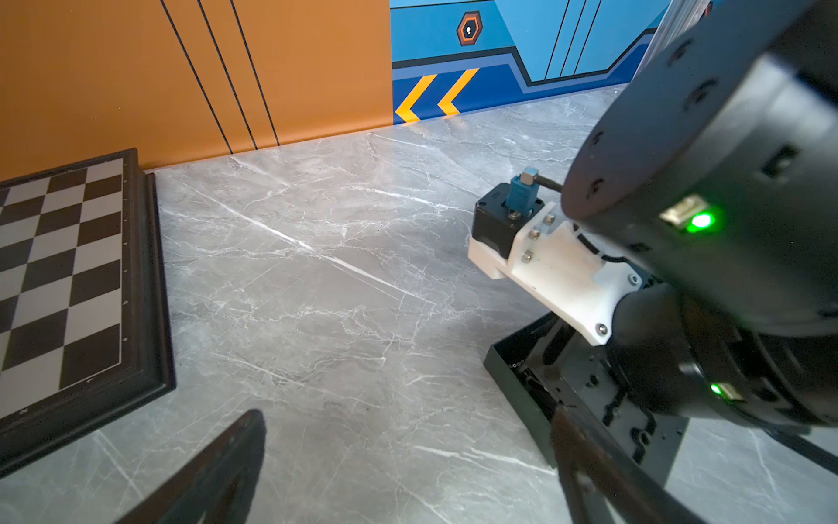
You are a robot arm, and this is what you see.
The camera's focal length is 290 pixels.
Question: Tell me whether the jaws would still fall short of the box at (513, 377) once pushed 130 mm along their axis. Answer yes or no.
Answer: No

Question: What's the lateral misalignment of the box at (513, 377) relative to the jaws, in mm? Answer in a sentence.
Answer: To line the gripper up with the box at (513, 377), it needs to move 75 mm to the right.

